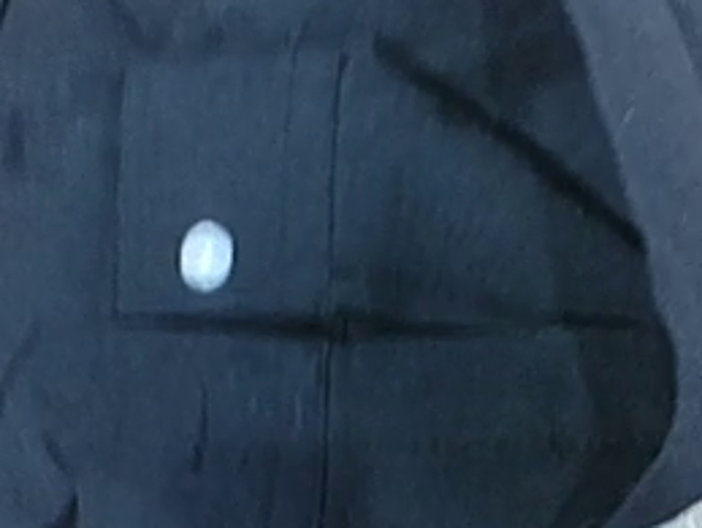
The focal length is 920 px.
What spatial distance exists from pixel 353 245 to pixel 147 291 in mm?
46

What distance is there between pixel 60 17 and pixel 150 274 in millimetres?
78

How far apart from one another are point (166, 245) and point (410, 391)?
0.200 feet

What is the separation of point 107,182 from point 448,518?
0.107 metres

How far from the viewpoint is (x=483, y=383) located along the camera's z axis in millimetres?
175

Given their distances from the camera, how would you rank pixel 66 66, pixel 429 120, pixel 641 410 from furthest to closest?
1. pixel 66 66
2. pixel 429 120
3. pixel 641 410

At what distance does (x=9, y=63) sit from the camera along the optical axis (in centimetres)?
22.2

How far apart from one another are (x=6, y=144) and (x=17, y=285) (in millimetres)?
37

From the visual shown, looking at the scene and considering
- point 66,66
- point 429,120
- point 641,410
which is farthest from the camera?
point 66,66

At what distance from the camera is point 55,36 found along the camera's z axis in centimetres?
22.1

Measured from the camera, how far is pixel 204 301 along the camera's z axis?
0.617ft

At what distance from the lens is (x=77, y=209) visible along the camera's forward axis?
20.7cm

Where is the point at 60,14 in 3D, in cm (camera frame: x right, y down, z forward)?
(-7.5, -6.4, 22.2)

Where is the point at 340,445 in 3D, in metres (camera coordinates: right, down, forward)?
(-0.002, 0.036, 0.178)

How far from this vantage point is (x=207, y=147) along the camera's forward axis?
0.196m

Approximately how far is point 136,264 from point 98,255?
0.012m

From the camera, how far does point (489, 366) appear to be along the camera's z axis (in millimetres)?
175

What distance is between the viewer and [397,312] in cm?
18.0

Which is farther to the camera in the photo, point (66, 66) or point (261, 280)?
point (66, 66)

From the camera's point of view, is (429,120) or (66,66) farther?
(66,66)

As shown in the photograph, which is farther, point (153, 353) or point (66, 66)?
point (66, 66)

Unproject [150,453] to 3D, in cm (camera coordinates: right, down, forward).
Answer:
(-4.2, 3.9, 18.6)

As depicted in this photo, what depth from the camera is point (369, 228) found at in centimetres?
18.3
